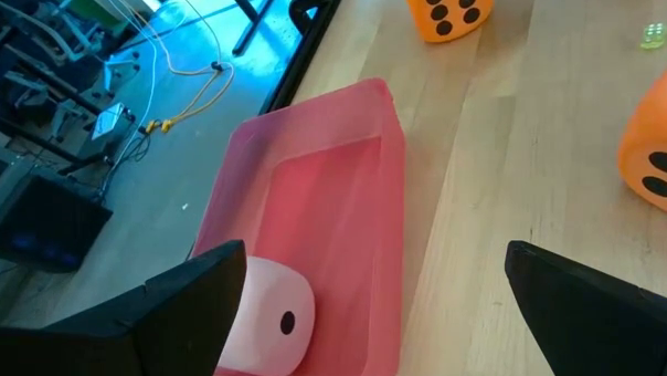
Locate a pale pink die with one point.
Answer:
(267, 320)

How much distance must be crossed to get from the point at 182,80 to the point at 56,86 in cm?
112.7

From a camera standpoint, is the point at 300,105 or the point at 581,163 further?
the point at 300,105

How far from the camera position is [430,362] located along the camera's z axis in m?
0.252

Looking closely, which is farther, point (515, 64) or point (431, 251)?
point (515, 64)

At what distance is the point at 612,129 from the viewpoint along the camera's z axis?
0.271 m

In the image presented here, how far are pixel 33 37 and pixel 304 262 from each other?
354.1cm

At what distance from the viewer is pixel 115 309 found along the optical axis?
0.065 meters

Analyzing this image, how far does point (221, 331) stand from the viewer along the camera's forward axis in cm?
9.1

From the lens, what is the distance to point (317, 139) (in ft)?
1.308

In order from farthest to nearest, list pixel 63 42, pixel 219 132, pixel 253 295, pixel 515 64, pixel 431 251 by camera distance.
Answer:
pixel 63 42, pixel 219 132, pixel 515 64, pixel 431 251, pixel 253 295

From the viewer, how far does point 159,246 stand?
1946 mm

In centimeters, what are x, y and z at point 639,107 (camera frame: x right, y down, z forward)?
(16.8, -4.4, 19.2)

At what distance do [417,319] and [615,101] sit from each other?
23.5 centimetres

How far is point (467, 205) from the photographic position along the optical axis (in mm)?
300

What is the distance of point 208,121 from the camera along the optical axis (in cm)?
240.6

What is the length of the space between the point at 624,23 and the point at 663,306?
0.359 metres

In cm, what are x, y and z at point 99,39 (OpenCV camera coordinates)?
(-226.9, -144.2, 348.6)
